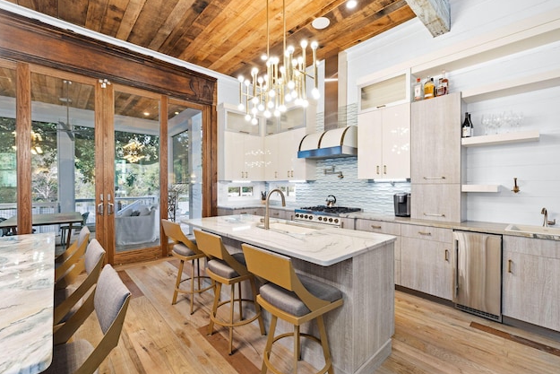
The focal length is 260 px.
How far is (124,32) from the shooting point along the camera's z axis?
3.66 meters

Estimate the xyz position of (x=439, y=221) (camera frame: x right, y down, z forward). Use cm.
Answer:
(178, 39, 289)

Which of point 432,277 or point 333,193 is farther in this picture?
point 333,193

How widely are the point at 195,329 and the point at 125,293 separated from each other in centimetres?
152

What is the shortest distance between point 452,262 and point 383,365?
1365mm

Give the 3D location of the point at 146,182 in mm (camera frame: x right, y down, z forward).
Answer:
(-2213, -72, 4293)

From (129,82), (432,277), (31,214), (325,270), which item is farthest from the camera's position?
(129,82)

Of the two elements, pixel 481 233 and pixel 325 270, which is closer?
pixel 325 270

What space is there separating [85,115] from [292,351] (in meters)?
4.10

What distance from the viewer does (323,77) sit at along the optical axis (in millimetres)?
4514

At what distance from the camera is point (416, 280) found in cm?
289

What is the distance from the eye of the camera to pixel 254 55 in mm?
4342

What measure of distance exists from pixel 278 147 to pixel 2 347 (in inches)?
177

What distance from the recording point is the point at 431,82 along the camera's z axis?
317cm

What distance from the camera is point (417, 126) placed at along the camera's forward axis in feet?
10.3

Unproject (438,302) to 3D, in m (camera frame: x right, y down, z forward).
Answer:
(1.72, 1.26, 2.80)

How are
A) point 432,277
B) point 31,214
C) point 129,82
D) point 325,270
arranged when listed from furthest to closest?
point 129,82 → point 31,214 → point 432,277 → point 325,270

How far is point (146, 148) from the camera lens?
14.1 ft

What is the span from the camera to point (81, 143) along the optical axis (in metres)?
3.72

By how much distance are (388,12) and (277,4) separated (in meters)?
1.40

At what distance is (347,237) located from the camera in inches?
78.4

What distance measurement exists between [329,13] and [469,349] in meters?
3.74

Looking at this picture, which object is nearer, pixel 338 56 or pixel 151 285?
pixel 151 285
